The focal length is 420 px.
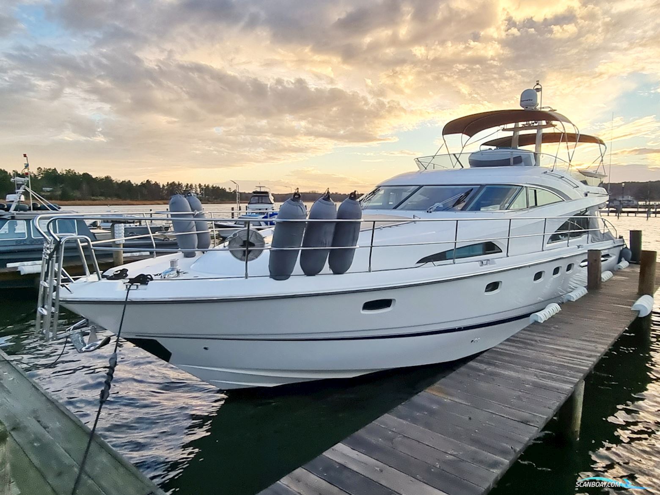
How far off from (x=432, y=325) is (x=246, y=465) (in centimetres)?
266

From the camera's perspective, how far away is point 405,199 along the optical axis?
7129 millimetres

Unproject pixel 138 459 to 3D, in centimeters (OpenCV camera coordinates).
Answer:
(-196, 217, 430)

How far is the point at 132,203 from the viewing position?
4591 cm

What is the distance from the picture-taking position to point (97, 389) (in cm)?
602

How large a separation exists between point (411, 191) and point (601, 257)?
470cm

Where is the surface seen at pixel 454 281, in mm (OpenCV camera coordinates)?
(1531, 424, 5160)

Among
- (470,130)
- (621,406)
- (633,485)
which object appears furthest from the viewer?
(470,130)

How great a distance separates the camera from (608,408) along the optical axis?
209 inches

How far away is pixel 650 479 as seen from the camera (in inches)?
157

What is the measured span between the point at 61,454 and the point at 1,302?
1018 centimetres

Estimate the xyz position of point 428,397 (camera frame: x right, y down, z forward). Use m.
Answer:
(0.92, 1.39, 3.90)

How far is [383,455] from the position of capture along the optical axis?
3080 millimetres

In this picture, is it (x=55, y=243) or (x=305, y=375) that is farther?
(x=305, y=375)

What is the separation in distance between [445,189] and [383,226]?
155 cm

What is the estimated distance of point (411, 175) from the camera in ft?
25.8

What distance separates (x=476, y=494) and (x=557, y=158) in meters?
7.36

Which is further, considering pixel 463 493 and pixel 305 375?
pixel 305 375

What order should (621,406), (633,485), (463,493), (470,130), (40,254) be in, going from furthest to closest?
1. (40,254)
2. (470,130)
3. (621,406)
4. (633,485)
5. (463,493)

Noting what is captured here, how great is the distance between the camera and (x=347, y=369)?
5.09 m

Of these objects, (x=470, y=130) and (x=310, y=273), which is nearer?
(x=310, y=273)

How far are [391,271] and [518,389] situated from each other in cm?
178

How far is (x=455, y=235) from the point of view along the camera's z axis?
562 centimetres
